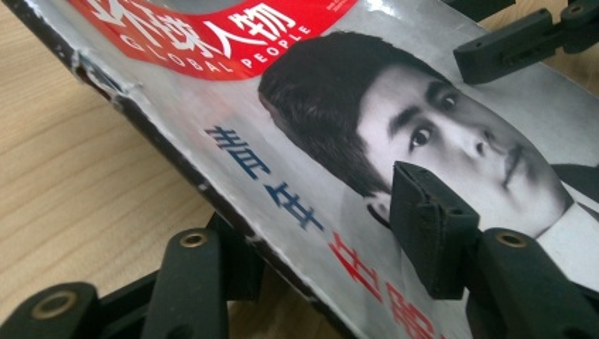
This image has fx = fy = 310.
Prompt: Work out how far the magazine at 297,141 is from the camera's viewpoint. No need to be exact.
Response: about 11cm

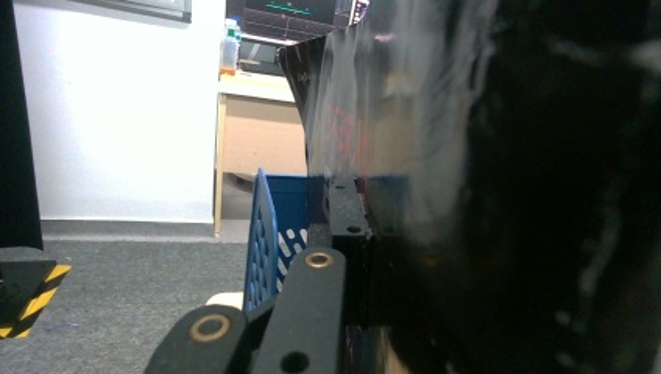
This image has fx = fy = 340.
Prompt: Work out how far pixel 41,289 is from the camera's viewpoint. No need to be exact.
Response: about 118cm

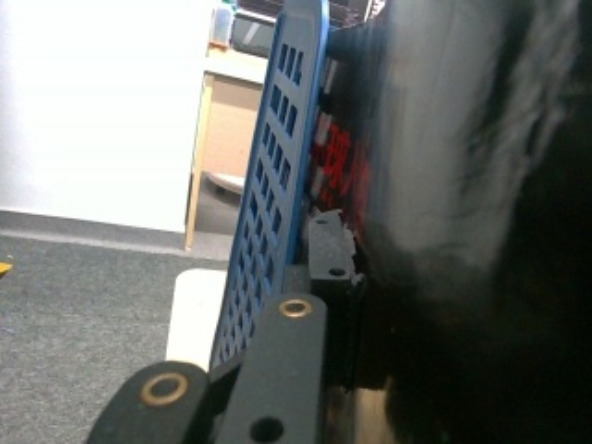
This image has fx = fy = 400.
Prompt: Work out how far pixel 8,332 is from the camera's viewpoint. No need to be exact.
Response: about 109cm

